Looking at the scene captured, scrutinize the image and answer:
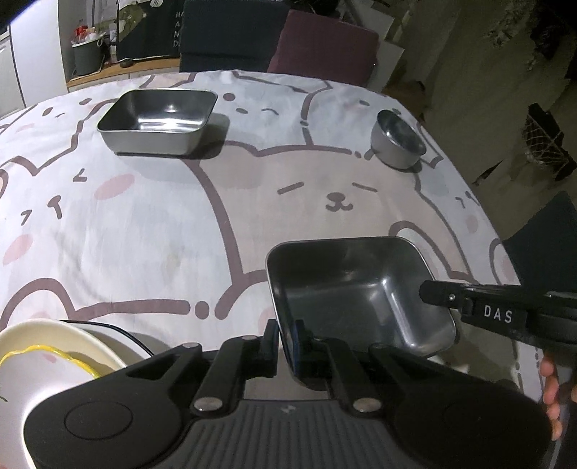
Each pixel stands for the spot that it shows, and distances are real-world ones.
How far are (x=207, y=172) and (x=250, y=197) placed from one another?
0.059 meters

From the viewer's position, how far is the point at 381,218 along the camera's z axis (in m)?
0.305

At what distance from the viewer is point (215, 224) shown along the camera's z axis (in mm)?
248

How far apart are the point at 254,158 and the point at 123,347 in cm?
24.8

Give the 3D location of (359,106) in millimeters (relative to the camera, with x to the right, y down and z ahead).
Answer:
(137, -304, 445)

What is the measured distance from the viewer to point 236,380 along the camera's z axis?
2.83 inches

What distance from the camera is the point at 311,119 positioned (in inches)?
14.78

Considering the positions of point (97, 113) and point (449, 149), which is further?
point (449, 149)

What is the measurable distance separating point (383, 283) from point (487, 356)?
190mm

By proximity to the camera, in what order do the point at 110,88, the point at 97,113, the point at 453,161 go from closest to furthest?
the point at 97,113 → the point at 110,88 → the point at 453,161

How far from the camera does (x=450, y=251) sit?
1.021ft

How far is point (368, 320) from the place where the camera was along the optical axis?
213mm

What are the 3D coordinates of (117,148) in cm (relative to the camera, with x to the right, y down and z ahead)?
(-19.9, -13.4, 24.8)

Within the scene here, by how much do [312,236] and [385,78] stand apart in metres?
2.396

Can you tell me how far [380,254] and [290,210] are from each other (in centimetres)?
10.8

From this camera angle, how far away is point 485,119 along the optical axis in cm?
167.7

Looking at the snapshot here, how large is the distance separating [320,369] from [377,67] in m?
2.469

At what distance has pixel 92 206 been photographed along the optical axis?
22.1cm

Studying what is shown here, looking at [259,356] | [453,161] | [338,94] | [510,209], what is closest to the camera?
[259,356]

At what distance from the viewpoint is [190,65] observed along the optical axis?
31.83 inches

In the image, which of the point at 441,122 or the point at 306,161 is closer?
the point at 306,161

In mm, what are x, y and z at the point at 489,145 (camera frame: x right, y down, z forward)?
(1787, -1046, 1727)

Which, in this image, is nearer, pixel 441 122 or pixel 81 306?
pixel 81 306
